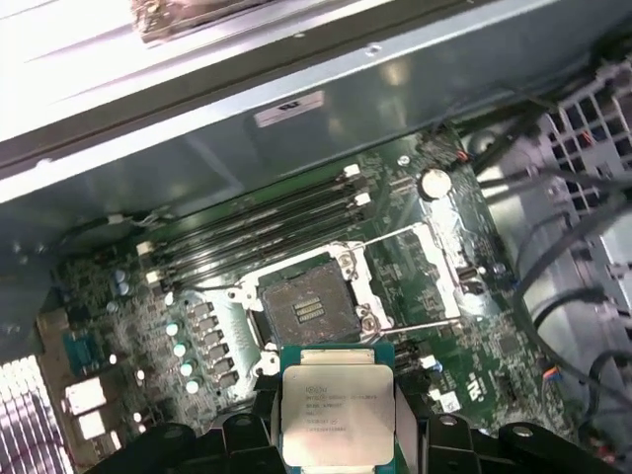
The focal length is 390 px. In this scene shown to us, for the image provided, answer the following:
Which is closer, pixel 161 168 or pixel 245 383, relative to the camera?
pixel 161 168

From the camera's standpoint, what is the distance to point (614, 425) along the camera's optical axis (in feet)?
0.917

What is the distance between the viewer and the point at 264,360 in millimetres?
269

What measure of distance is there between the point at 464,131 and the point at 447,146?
0.027 meters

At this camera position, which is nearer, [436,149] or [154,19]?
[436,149]

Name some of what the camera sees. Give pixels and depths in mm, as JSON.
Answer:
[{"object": "cpu", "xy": [338, 405], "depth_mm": 144}, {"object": "open socket", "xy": [304, 299], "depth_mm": 271}]

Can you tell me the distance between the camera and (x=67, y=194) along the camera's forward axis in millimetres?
152

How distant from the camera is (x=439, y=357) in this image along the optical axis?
0.272m

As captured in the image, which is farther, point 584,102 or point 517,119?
point 517,119

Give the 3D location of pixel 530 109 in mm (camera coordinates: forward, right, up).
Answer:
(285, 158, 98)

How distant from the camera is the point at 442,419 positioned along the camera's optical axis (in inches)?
4.28

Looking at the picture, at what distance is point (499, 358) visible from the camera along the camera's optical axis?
27.2cm

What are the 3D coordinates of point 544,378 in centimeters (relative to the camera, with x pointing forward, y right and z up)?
(25.5, 15.1, -9.0)

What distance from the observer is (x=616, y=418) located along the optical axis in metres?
0.279

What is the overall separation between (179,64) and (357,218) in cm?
18.5

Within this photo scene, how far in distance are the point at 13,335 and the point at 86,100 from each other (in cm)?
18.4

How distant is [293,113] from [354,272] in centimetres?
12.8

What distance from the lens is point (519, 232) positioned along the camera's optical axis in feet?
0.950
